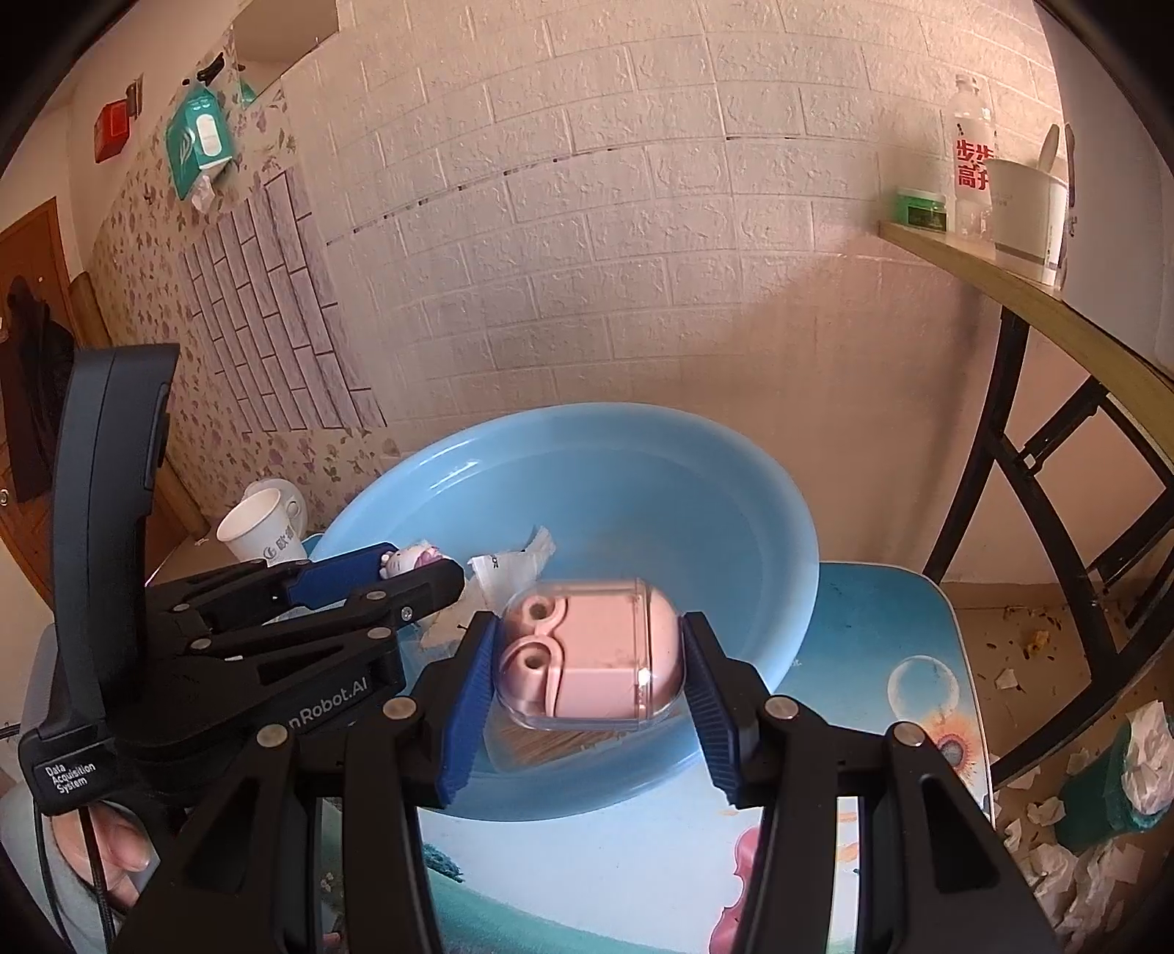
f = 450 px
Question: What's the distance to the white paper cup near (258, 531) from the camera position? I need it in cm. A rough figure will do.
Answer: The camera is 30 centimeters from the white paper cup near (258, 531).

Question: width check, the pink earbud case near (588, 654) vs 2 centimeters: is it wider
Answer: Yes

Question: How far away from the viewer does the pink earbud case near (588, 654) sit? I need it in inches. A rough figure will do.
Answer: That's 4 inches.

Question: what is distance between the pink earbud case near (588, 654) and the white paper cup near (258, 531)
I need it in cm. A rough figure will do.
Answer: That's roughly 33 centimeters.

